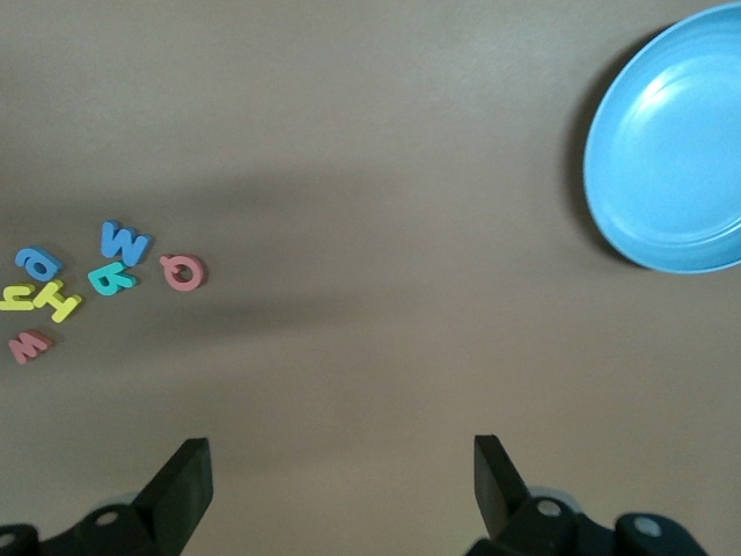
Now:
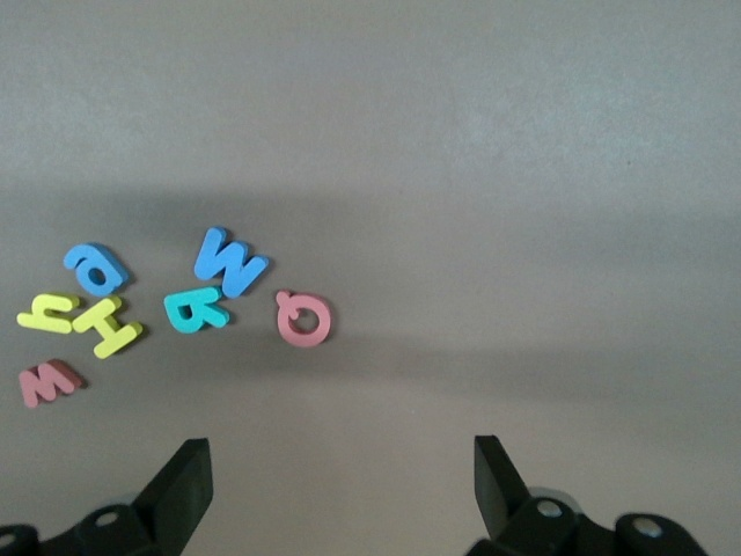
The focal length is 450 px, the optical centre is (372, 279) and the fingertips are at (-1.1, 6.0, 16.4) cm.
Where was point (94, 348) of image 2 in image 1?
[52, 316]
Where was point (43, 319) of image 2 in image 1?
[13, 302]
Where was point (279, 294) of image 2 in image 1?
[161, 258]
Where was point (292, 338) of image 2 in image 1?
[178, 286]
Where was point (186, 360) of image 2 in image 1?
[115, 314]
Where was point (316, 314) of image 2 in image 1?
[189, 267]
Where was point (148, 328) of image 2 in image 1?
[83, 296]
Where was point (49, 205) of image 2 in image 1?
out of view
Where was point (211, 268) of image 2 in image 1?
[112, 248]
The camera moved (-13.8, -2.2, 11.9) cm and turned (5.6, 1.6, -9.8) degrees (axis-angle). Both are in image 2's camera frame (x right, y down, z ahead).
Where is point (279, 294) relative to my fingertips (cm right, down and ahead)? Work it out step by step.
In image 1: (161, 258)
Lens distortion: small
Without the rotation = (161, 258) rotated by (-5.6, -1.6, 9.8) degrees = (149, 265)
Disparity in x = 149 - 279 = -130 px
Pixels from centre = 149 - 372 = -223 px
Depth = (focal length × move right - pixels from centre × move ahead) / disparity = (450 × (-13.8) - (-223) × 11.9) / (-130) = (-6210 - (-2653.7)) / (-130) = -3556.3 / (-130) = 27.4 cm
Right of the camera = (x - centre x) × depth / focal length = (279 - 372) × 27.4 / 450 = -5.7 cm
Down from the camera = (y - centre y) × depth / focal length = (294 - 279) × 27.4 / 450 = 0.9 cm
From the fingertips = (right, down, depth) - fingertips = (-5.7, 0.9, 27.4) - (-1.1, 6.0, 16.4) = (-4.6, -5.1, 11.0) cm
Would the fingertips close on that exact spot? no
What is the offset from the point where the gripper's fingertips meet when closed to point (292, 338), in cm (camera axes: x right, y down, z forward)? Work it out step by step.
In image 1: (178, 286)
Lens distortion: small
Without the rotation = (178, 286) rotated by (-5.6, -1.6, 9.8) degrees = (160, 296)
Disparity in x = 160 - 292 = -132 px
Pixels from centre = 160 - 372 = -212 px
Depth = (focal length × move right - pixels from centre × move ahead) / disparity = (450 × (-13.8) - (-212) × 11.9) / (-132) = (-6210 - (-2522.8)) / (-132) = -3687.2 / (-132) = 27.9 cm
Right of the camera = (x - centre x) × depth / focal length = (292 - 372) × 27.9 / 450 = -5.0 cm
Down from the camera = (y - centre y) × depth / focal length = (338 - 279) × 27.9 / 450 = 3.7 cm
From the fingertips = (right, down, depth) - fingertips = (-5.0, 3.7, 27.9) - (-1.1, 6.0, 16.4) = (-3.9, -2.3, 11.5) cm
Would the fingertips close on that exact spot? no
